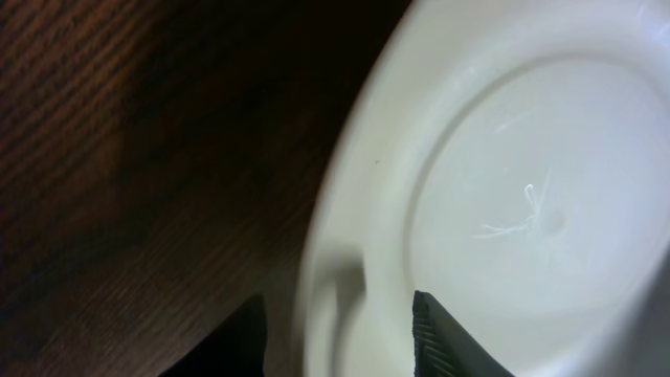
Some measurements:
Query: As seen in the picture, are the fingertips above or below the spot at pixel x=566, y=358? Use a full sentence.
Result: The fingertips appear above the spot at pixel x=566, y=358 in the picture.
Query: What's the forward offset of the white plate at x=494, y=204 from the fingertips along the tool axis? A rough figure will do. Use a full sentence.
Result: The white plate at x=494, y=204 lies ahead of the gripper tips, along the gripper axis, by 1 inch.
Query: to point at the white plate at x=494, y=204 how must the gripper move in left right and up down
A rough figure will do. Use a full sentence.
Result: Relative to where the gripper currently aims, the white plate at x=494, y=204 lies 2 inches right and 1 inch up.
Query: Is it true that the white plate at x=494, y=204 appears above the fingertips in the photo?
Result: Yes.
